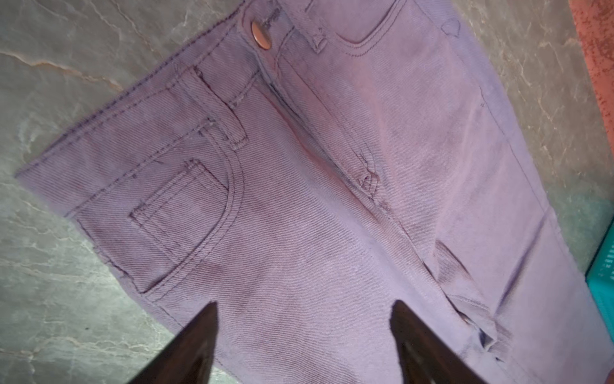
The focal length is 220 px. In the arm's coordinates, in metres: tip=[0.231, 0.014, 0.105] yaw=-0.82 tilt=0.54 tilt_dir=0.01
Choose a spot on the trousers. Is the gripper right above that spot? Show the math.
Trousers: pixel (303, 180)
Going straight down, the gripper lands at: (265, 248)
Error right in the image ≈ 0.034 m
Error up in the image ≈ 0.051 m
Image right, in the arm's axes = (cos(yaw), sin(yaw)) = (cos(-0.82), sin(-0.82)) = (0.682, -0.731)
Image up, in the arm's axes = (-sin(yaw), cos(yaw)) = (0.731, 0.682)
Move = error right × image right + error up × image up = 0.034 × (0.682, -0.731) + 0.051 × (0.731, 0.682) = (0.060, 0.010) m
New position = tip + move = (0.231, 0.014) + (0.060, 0.010) = (0.291, 0.024) m
Distance to move = √(0.060² + 0.010²) = 0.061 m
Lined up (within 0.02 m)? 0.061 ≥ 0.02, so no
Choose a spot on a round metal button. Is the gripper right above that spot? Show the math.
Round metal button: pixel (259, 31)
Going straight down, the gripper lands at: (265, 248)
Error right in the image ≈ -0.001 m
Error up in the image ≈ 0.157 m
Image right, in the arm's axes = (cos(yaw), sin(yaw)) = (cos(-0.82), sin(-0.82)) = (0.682, -0.731)
Image up, in the arm's axes = (-sin(yaw), cos(yaw)) = (0.731, 0.682)
Move = error right × image right + error up × image up = -0.001 × (0.682, -0.731) + 0.157 × (0.731, 0.682) = (0.114, 0.108) m
New position = tip + move = (0.231, 0.014) + (0.114, 0.108) = (0.345, 0.122) m
Distance to move = √(0.114² + 0.108²) = 0.157 m
Lined up (within 0.02 m)? 0.157 ≥ 0.02, so no
